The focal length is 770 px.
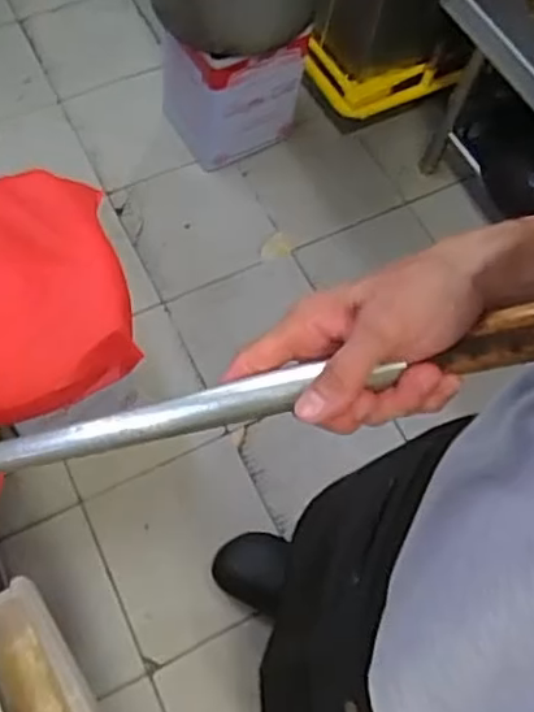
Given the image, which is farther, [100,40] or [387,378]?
[100,40]

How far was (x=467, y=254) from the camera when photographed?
1.328ft

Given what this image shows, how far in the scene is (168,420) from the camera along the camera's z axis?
42.2 cm

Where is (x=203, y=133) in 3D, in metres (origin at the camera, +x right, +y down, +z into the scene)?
(-0.141, -0.494, 1.653)

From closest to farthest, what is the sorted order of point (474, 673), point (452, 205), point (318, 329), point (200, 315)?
point (474, 673) < point (318, 329) < point (200, 315) < point (452, 205)

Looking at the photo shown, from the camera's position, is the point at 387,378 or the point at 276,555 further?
the point at 276,555

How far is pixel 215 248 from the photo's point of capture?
1660 millimetres

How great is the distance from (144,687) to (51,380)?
0.583 meters

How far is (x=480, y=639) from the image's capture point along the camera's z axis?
1.184 ft

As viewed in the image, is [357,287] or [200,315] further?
[200,315]

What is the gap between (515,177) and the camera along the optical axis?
152.7 centimetres

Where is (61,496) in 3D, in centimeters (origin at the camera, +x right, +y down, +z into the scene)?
(-36.5, 24.3, 138.0)

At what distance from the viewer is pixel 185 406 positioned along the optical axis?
1.385ft

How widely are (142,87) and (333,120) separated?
18.70 inches

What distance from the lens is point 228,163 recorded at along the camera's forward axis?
176.5 cm

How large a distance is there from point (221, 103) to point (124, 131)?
0.318 m

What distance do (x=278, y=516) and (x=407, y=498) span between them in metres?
0.886

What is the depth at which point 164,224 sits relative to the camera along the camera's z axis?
1675 mm

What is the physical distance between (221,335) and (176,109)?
1.611ft

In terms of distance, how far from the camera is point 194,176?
1743mm

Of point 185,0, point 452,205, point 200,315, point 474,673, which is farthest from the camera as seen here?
point 452,205

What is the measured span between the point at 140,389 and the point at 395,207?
724 millimetres

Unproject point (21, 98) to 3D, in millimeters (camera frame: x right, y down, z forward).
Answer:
(-586, -616, 1741)
